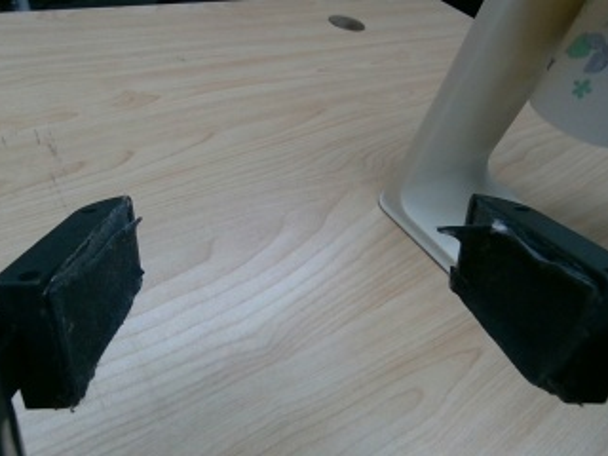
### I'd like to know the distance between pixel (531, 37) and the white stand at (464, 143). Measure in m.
~0.072 metres

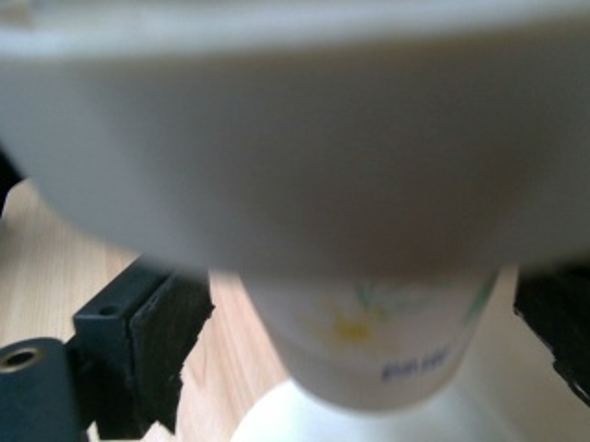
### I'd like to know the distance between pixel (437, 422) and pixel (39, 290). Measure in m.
~0.268 metres

